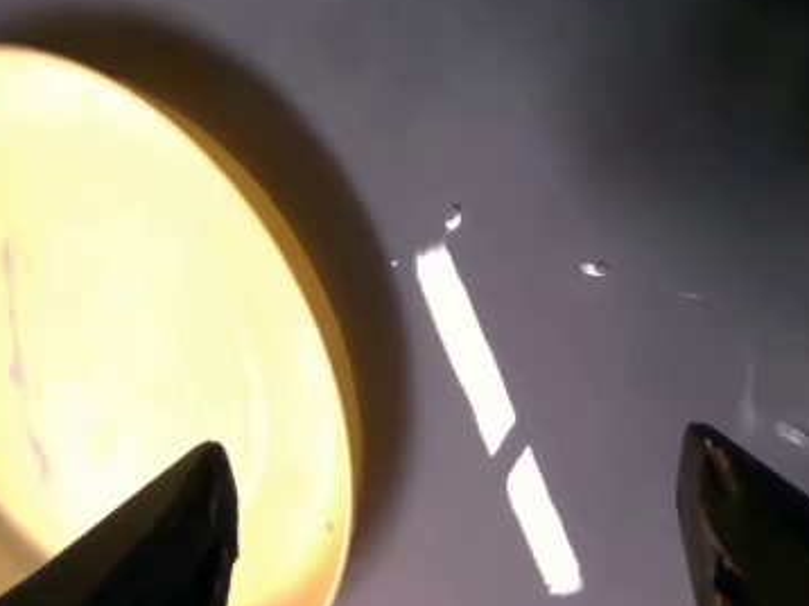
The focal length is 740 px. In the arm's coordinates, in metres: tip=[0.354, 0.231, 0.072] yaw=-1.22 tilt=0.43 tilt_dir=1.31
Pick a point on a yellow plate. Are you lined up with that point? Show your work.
Yellow plate: at (77, 322)
Going straight down, the gripper lands at: (554, 328)
Gap right in the image ≈ -0.141 m
Gap up in the image ≈ -0.016 m
Image right, in the arm's axes = (cos(yaw), sin(yaw)) = (cos(-1.22), sin(-1.22)) = (0.344, -0.939)
Image up, in the arm's axes = (-sin(yaw), cos(yaw)) = (0.939, 0.344)
Move = gap right × image right + gap up × image up = -0.141 × (0.344, -0.939) + (-0.016) × (0.939, 0.344) = (-0.064, 0.127) m
New position = tip + move = (0.354, 0.231) + (-0.064, 0.127) = (0.290, 0.358) m
Length of the move = √((-0.064)² + 0.127²) = 0.142 m
Lined up (within 0.02 m)? 0.142 ≥ 0.02, so no
